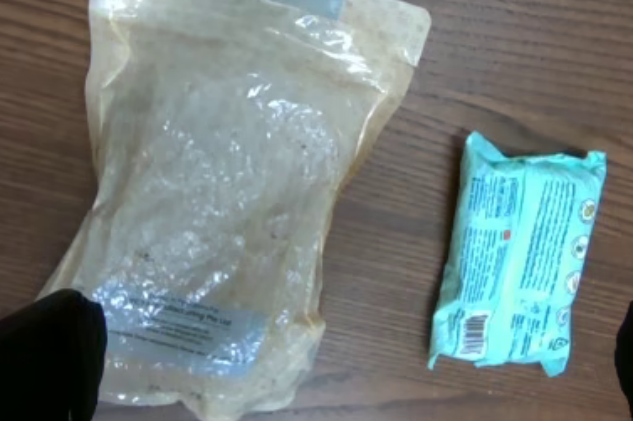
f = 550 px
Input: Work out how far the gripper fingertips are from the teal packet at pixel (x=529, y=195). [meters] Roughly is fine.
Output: About 0.20 m.
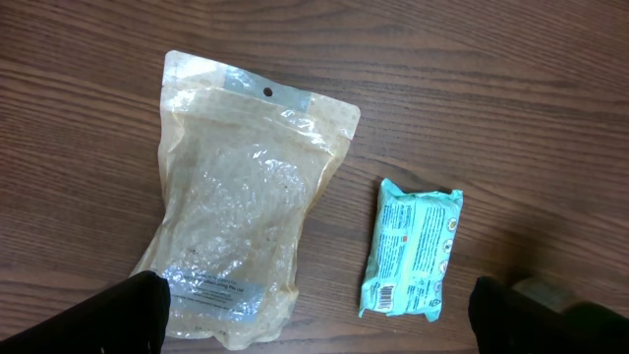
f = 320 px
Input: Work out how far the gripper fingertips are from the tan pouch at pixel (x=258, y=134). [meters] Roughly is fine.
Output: About 0.17 m.
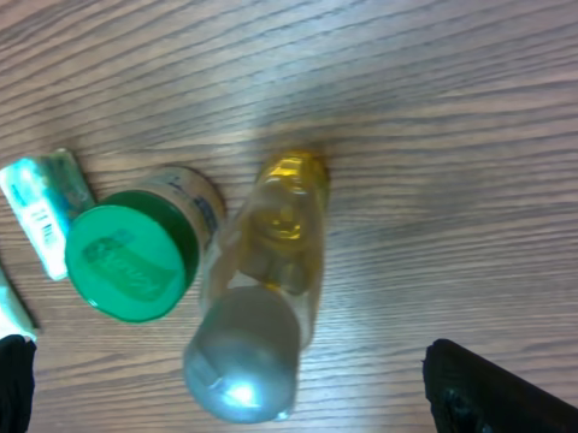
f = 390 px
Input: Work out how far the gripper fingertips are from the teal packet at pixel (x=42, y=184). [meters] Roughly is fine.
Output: About 0.19 m.
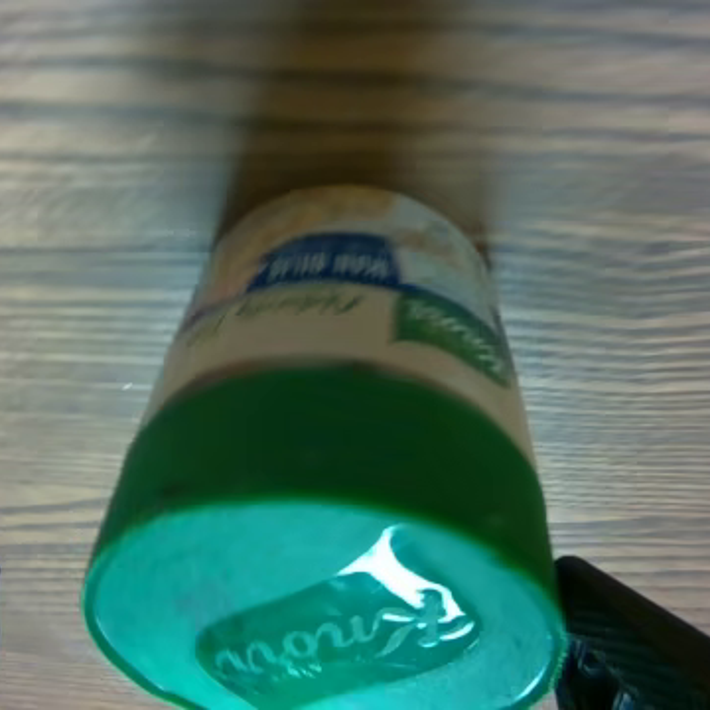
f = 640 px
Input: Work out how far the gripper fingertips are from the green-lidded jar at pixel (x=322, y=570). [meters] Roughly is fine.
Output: About 0.02 m.
